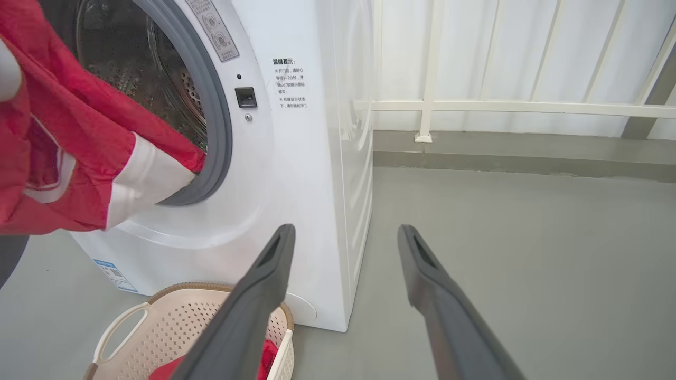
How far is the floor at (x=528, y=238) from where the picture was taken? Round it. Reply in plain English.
68 cm or so.
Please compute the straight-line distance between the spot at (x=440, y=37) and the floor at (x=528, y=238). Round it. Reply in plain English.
Best guess: 72 cm.
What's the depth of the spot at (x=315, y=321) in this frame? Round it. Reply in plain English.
That's 48 cm.
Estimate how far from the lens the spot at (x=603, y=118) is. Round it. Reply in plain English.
Depth: 103 cm.
